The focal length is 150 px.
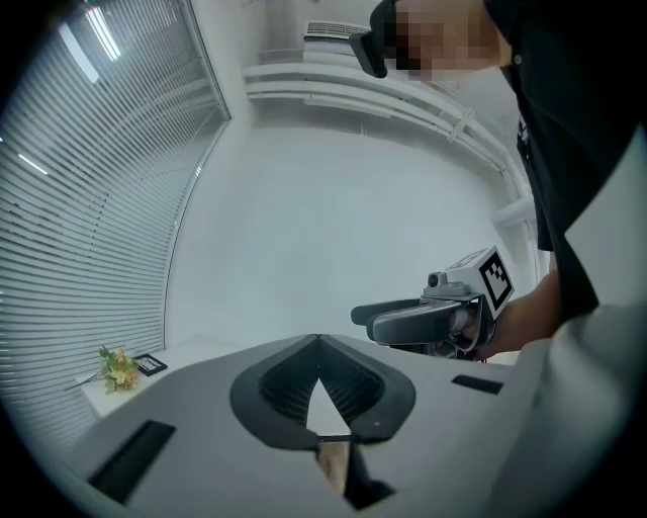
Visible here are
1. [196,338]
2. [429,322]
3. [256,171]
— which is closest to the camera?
[429,322]

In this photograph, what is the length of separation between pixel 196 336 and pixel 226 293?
1.312ft

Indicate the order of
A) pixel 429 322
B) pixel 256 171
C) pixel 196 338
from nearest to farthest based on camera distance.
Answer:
1. pixel 429 322
2. pixel 196 338
3. pixel 256 171

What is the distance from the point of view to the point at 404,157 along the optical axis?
122.6cm

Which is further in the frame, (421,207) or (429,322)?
(421,207)

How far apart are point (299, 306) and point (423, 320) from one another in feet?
2.953

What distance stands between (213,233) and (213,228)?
0.040 m

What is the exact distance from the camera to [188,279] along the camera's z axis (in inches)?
30.63

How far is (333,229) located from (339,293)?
443mm

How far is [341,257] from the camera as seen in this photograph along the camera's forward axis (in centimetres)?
101.6

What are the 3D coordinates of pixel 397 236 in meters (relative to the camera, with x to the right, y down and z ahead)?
(0.564, -0.172, 1.075)

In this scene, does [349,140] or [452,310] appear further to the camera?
[349,140]

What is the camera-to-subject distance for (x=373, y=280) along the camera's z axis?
1006 mm

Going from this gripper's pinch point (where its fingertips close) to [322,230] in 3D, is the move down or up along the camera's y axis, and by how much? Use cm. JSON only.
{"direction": "up", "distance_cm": 25.2}

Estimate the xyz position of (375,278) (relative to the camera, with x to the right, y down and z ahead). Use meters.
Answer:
(0.361, 0.136, 1.009)

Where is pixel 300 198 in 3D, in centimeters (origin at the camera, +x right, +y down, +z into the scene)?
(-16.2, -44.2, 106.8)

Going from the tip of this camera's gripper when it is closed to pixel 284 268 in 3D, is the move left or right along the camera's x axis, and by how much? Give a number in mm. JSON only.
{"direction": "left", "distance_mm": 258}

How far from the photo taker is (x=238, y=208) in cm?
102.5

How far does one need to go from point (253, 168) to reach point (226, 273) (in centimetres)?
86.9

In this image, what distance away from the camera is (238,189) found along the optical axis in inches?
41.49

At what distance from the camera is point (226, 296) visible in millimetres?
923

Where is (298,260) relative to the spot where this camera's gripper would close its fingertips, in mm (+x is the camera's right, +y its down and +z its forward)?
(-167, -43, 883)

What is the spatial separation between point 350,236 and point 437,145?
1728 millimetres

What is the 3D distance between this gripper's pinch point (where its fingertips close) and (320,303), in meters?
0.879

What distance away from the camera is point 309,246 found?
1.013m

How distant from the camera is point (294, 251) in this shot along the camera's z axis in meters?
1.001

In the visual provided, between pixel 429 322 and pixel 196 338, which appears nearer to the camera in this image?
pixel 429 322
